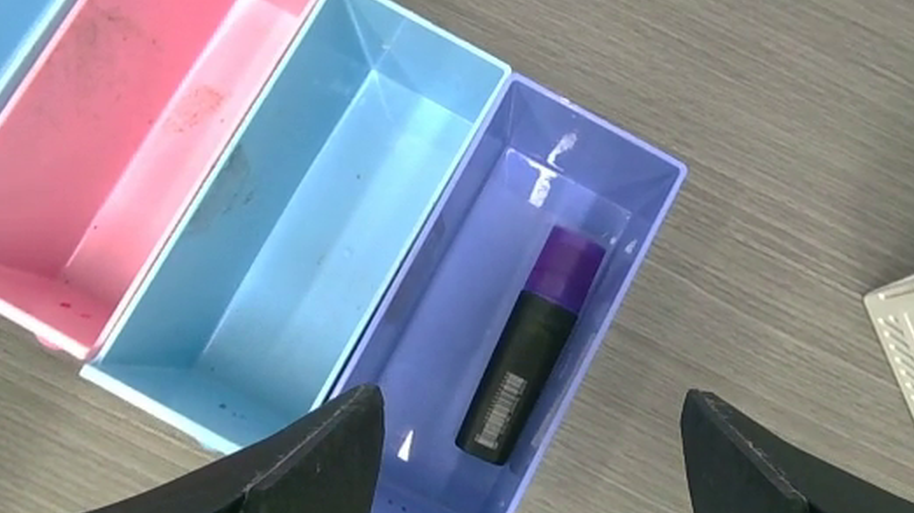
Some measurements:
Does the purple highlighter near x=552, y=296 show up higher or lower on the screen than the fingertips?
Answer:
Higher
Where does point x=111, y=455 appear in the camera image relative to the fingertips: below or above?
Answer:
Below
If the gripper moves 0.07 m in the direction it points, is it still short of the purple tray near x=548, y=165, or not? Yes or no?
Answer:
Yes
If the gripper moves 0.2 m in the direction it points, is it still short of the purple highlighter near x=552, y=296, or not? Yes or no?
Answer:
No
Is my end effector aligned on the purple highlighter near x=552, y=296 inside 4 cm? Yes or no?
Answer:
No
